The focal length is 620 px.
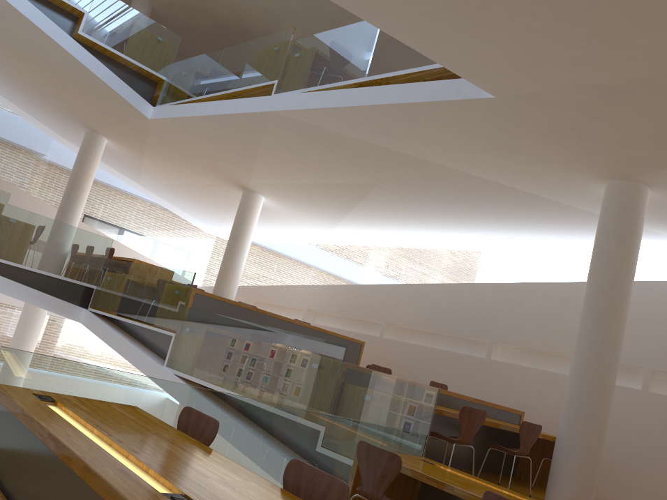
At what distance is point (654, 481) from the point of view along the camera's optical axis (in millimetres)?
6934

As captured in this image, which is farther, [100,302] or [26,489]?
[100,302]

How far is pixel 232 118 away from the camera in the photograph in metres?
8.47

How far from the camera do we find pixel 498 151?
659 centimetres

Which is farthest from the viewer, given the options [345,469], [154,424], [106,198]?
[106,198]

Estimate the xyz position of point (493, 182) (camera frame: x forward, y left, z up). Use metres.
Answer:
(7.62, -1.97, 0.83)

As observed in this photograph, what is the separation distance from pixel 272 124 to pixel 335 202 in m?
2.66

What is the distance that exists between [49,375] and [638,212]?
550 cm

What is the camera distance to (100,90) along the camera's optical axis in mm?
9923

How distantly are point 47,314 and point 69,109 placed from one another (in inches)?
187

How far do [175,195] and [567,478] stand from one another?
10868mm

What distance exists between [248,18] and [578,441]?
31.8 feet

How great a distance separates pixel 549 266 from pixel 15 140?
11.0 metres

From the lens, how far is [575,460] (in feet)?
18.9

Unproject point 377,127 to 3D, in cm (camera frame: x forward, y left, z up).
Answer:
(707, -51, 139)

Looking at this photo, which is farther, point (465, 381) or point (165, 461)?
point (465, 381)

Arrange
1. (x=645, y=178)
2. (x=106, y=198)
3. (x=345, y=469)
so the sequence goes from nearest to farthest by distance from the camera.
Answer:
(x=345, y=469) < (x=645, y=178) < (x=106, y=198)

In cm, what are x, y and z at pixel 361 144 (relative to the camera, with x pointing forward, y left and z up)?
(780, -36, 133)

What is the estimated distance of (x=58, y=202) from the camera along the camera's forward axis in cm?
1364

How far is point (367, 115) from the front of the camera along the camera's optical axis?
680cm

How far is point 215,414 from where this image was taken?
12.4ft

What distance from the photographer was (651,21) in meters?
3.77
